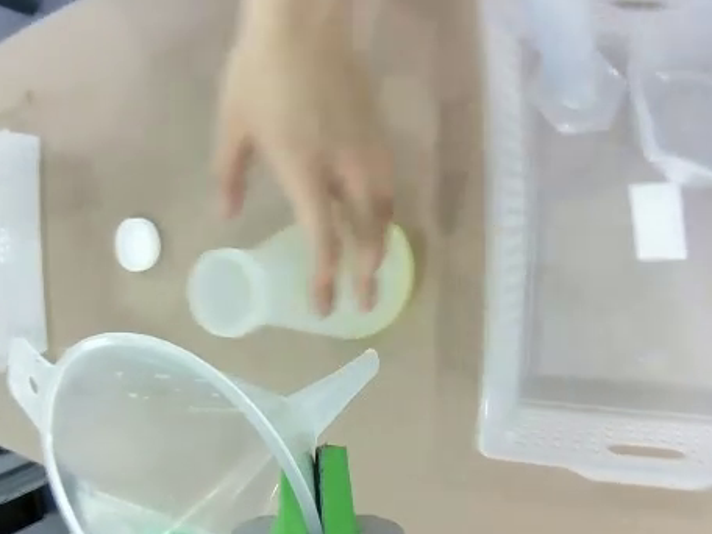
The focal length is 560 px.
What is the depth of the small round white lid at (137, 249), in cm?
56.0
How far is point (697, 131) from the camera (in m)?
0.290
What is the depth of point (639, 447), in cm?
34.1
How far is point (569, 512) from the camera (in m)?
0.379
